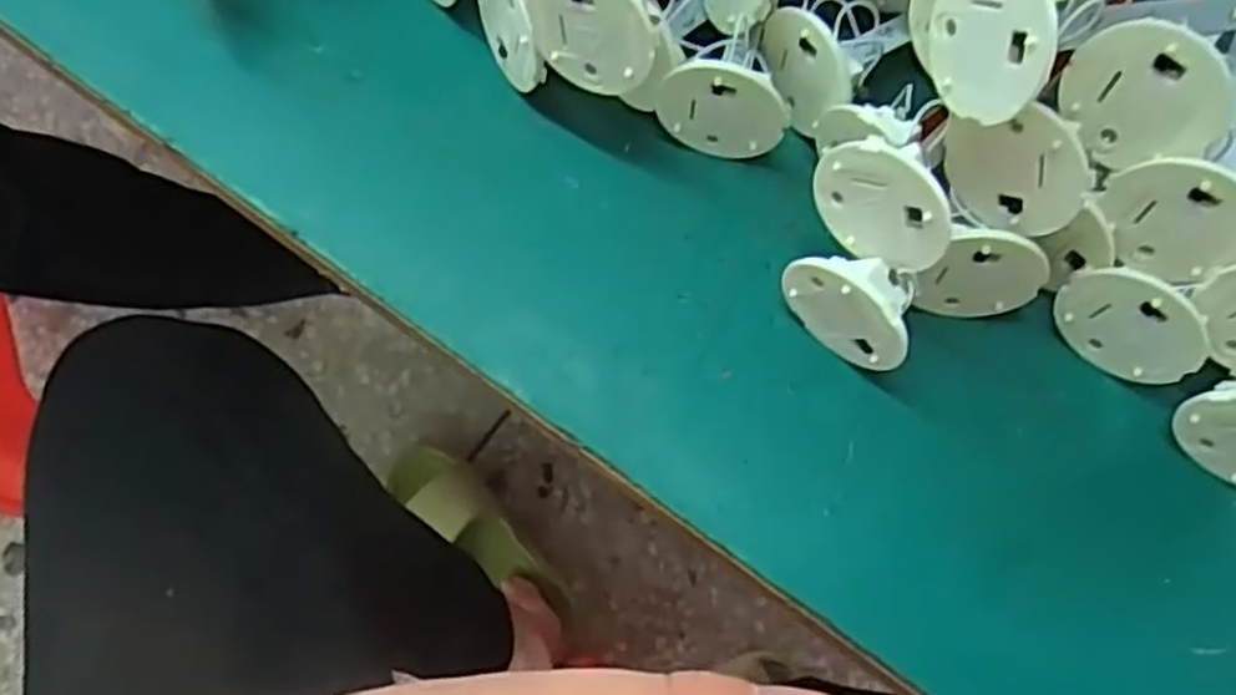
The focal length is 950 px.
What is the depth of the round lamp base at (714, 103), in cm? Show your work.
Opposite edges: (655, 109), (788, 109)
Actual size ≈ 3.9 cm
Size in pixels = 788 - 655 = 133 px
Distance = focal length · actual size / size in pixels = 950 · 3.9 / 133 = 27.9 cm
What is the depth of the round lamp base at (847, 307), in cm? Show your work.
Opposite edges: (781, 292), (914, 292)
Actual size ≈ 3.6 cm
Size in pixels = 914 - 781 = 133 px
Distance = focal length · actual size / size in pixels = 950 · 3.6 / 133 = 25.7 cm
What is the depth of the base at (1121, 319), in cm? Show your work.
Opposite edges: (1058, 289), (1204, 362)
Actual size ≈ 4.5 cm
Size in pixels = √((1204 - 1058)² + (362 - 289)²) = 163 px
Distance = focal length · actual size / size in pixels = 950 · 4.5 / 163 = 26.2 cm
